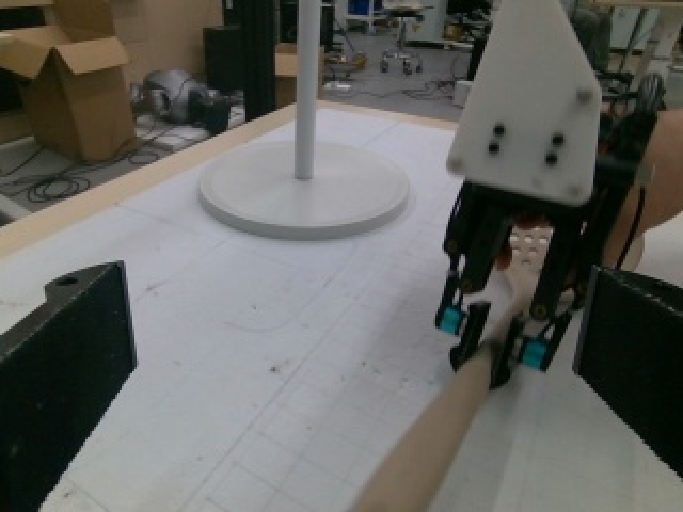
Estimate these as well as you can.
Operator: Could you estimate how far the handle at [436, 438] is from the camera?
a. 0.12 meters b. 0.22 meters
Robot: b.
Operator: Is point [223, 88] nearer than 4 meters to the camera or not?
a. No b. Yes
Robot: b.
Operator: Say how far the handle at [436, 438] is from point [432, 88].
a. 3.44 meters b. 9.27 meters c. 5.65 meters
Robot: a.
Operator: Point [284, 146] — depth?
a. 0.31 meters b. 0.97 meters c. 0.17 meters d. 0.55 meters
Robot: d.
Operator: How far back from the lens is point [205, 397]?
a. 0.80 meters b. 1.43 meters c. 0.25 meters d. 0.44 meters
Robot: c.
